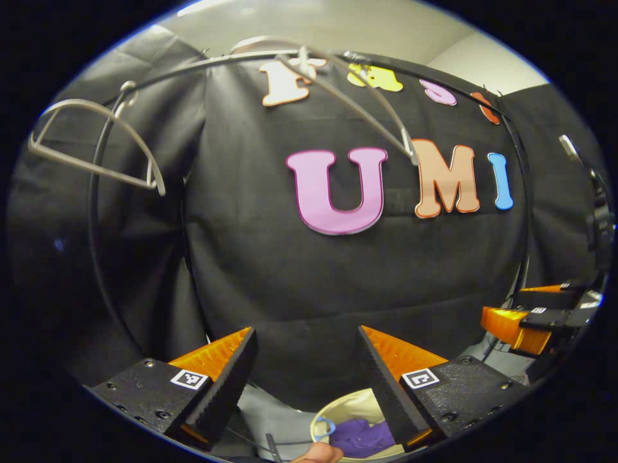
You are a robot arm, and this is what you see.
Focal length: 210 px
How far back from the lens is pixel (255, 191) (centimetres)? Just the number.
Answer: 57.5
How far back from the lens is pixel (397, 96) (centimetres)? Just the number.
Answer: 55.9
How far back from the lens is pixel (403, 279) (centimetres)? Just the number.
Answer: 58.8
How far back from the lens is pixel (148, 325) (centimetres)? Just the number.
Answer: 33.8
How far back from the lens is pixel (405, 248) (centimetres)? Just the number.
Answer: 58.7
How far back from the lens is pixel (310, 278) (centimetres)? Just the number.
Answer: 57.3
